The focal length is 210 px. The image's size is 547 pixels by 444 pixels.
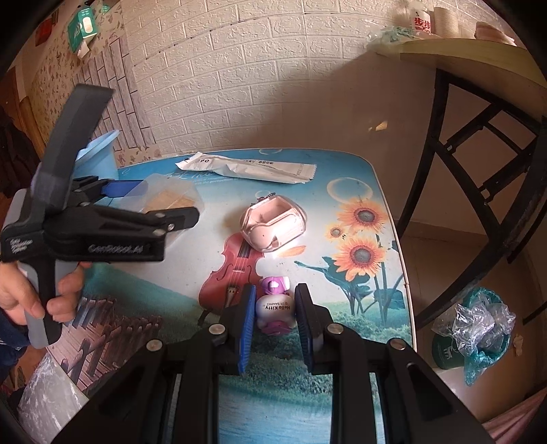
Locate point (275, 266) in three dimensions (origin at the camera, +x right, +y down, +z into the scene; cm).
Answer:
(0.1, 2.3, 15.0)

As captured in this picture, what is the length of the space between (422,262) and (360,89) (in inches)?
27.96

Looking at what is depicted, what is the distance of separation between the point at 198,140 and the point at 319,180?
0.704 meters

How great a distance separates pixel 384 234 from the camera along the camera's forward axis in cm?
16.0

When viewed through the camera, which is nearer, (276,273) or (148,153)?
(276,273)

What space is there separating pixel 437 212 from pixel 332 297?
0.882 m

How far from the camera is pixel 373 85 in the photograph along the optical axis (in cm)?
44.8

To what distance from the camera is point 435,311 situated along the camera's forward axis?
349mm

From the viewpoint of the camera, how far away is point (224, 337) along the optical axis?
71 millimetres

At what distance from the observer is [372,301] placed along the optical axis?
4.77 inches

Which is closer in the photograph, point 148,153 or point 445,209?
point 445,209

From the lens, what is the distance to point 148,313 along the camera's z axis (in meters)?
0.127

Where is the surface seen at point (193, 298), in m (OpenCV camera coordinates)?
(-0.057, 0.045, 0.135)

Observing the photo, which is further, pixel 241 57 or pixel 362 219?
pixel 241 57

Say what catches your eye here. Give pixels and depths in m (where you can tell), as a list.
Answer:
- pink earbud case [272,227]: 0.141 m
- black-framed shelf [468,128]
- clear bag [44,393]
- crumpled plastic bag [475,328]

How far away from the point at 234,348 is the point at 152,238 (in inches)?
3.14

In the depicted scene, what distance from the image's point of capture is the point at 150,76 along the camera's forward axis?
0.532m

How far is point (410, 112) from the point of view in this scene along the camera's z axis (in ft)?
1.526
